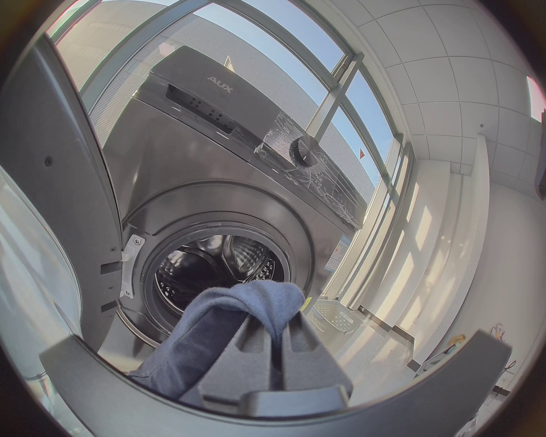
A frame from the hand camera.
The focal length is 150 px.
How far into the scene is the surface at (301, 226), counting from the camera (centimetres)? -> Approx. 31.3 centimetres
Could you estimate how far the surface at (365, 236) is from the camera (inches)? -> Approx. 72.7 inches
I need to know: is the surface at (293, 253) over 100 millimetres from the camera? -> Yes
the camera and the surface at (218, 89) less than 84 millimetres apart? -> No
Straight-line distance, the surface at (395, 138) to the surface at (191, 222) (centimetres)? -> Approx. 299.0 centimetres
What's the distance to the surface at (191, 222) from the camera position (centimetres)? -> Approx. 21.8 centimetres
